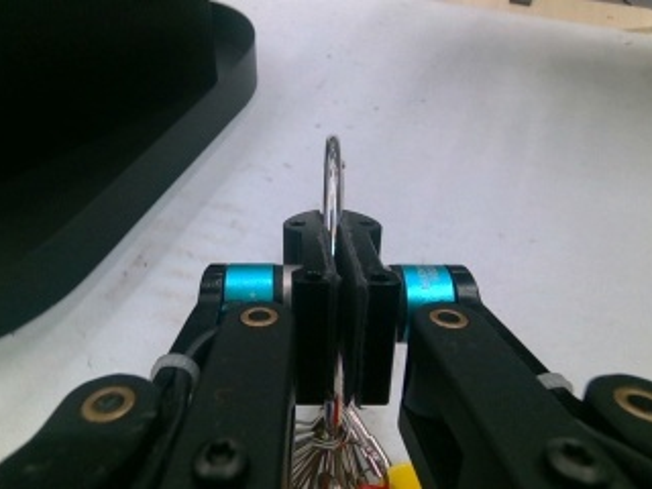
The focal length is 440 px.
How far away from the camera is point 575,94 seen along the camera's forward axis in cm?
30.8

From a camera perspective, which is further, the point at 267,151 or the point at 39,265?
the point at 267,151

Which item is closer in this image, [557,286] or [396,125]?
[557,286]

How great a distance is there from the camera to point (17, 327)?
0.163 m

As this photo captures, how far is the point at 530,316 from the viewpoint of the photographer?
0.186 metres

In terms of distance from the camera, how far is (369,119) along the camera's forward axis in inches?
10.81

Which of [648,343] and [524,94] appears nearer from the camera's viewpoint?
[648,343]

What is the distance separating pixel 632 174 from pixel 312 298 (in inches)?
9.64

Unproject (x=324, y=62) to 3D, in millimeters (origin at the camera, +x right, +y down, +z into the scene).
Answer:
(-1, -133, 321)

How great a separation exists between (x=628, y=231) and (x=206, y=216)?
0.203 meters

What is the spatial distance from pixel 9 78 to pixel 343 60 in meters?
0.214

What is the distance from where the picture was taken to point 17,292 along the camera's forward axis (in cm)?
15.5

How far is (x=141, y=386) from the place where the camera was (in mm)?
60

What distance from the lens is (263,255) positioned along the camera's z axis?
197 mm

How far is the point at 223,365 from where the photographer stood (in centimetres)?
6.2

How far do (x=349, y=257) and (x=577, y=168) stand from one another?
0.215 meters

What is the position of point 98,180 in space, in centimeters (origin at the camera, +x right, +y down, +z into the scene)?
(-12.1, -3.4, 22.5)

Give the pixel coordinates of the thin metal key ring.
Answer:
[331, 184]

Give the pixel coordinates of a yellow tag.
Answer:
(404, 477)

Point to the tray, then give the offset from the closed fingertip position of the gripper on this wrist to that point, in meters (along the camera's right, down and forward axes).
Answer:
[111,204], offset (-0.094, -0.023, 0.070)
